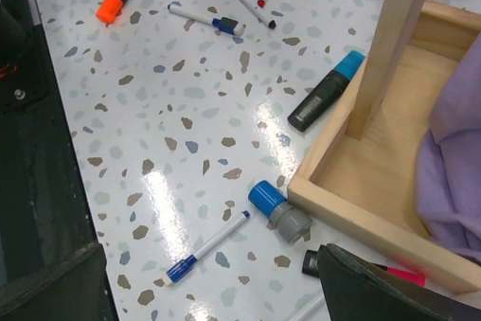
- Left of the end effector or right of it, where's the blue-capped pen at x=225, y=25? Tell me briefly.
- I'm going with right.
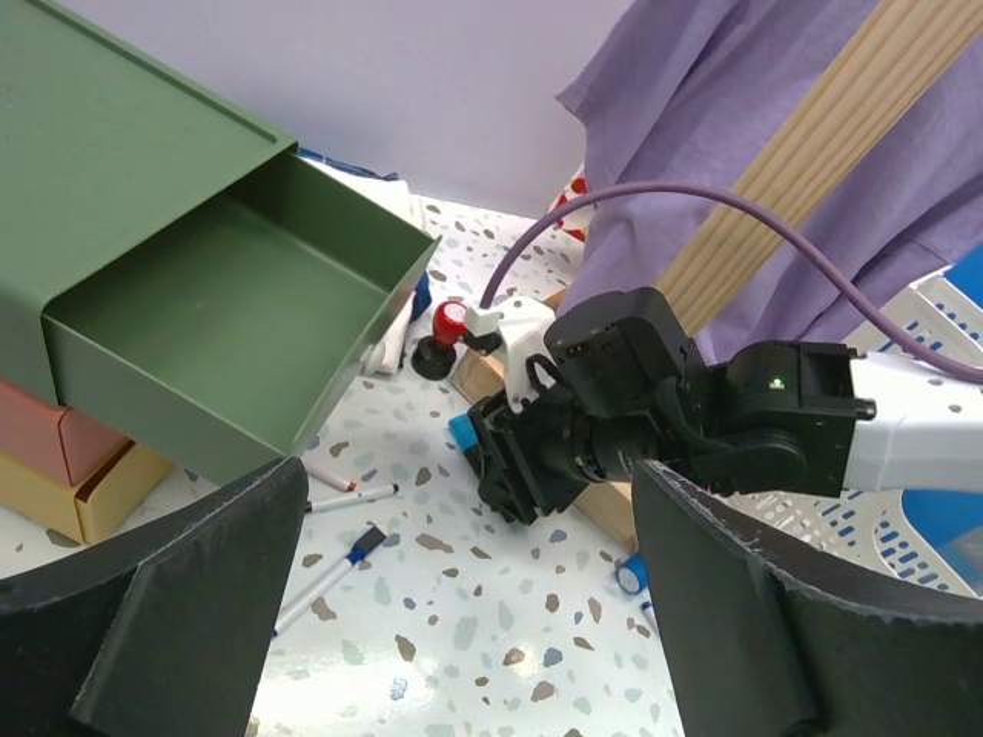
- Left of the end effector or right of it, where's the green box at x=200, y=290? Tell me briefly.
- I'm going with left.
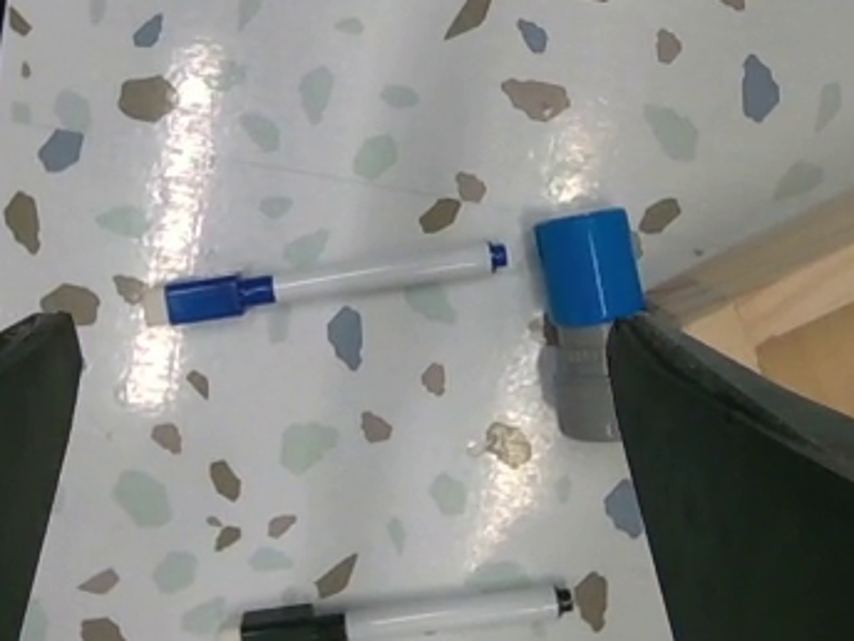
- Left of the end effector or right of it, where's the blue cylinder? Tell me briefly.
- I'm going with right.
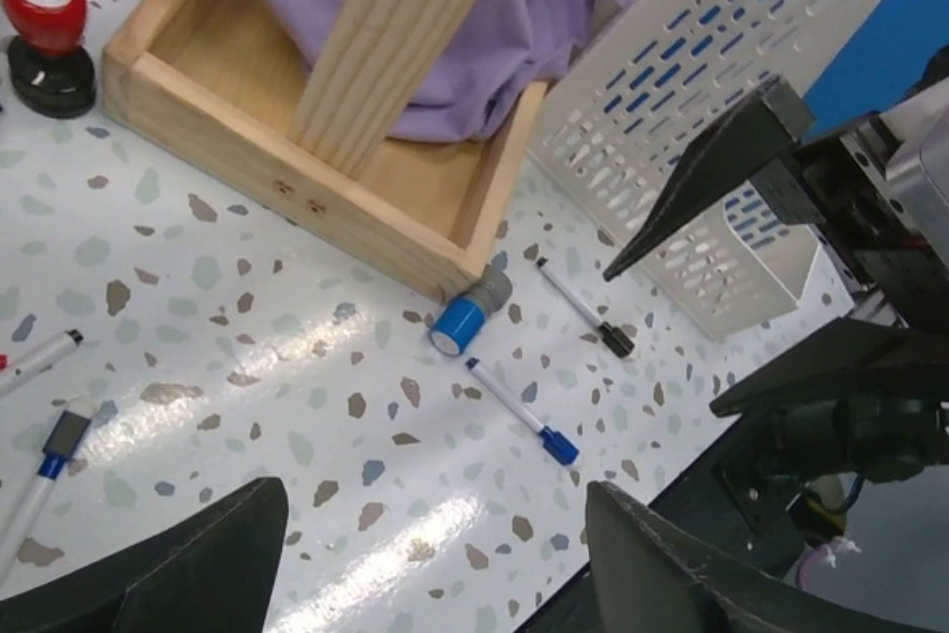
- Left of the end effector or right of it, where's the blue marker at x=558, y=445? Tell me briefly.
- I'm going with right.
